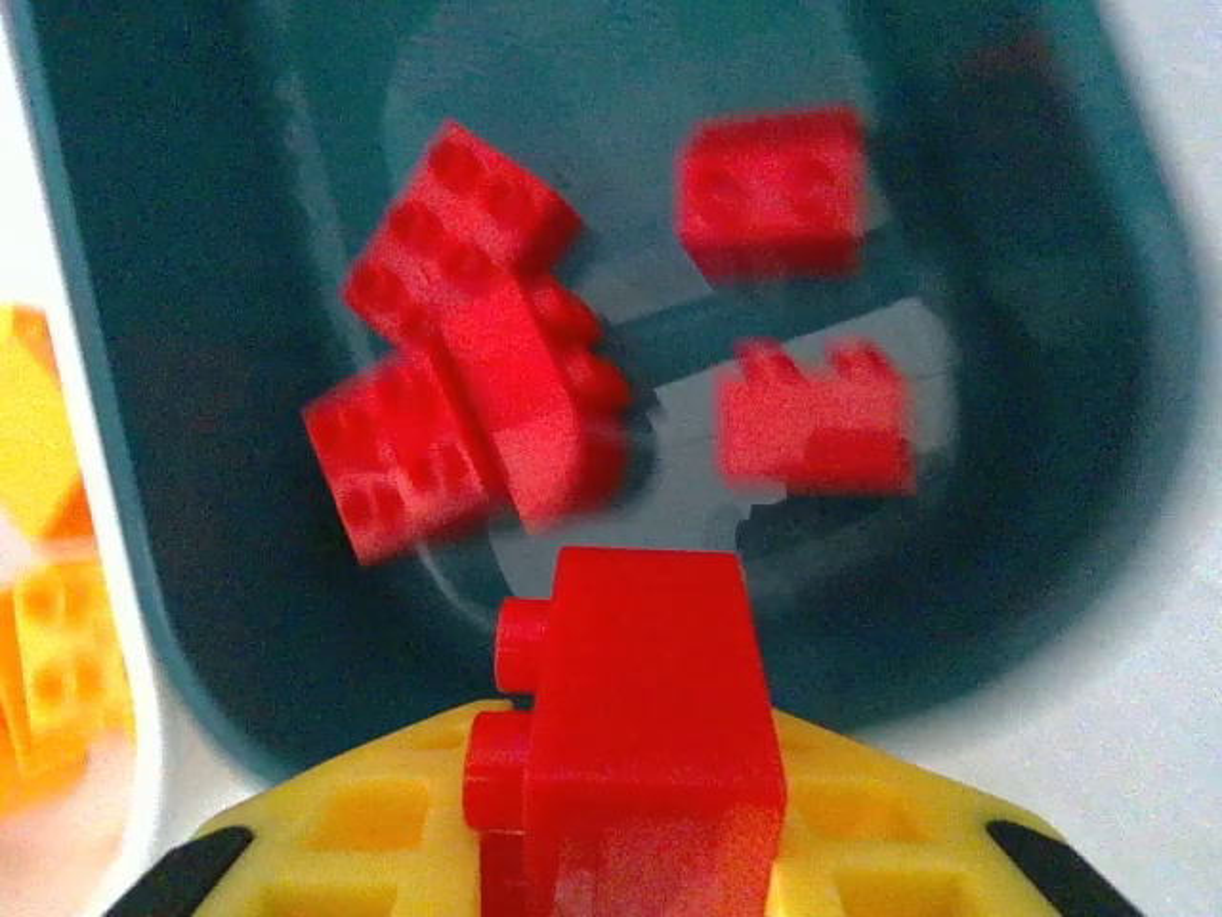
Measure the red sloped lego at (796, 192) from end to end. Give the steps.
Real span ≈ 3.4 cm
Endpoints: (678, 192), (862, 192)
Span in the image = 862 - 678 = 184 px
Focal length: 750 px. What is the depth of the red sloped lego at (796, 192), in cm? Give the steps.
Distance = focal length × real span / span in the image = 750 × 3.4 / 184 = 13.9 cm
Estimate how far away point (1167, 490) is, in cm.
9.0
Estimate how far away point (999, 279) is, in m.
0.135
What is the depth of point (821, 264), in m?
0.153
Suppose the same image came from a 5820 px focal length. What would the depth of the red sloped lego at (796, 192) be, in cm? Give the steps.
Distance = focal length × real span / span in the image = 5820 × 3.4 / 184 = 107.5 cm
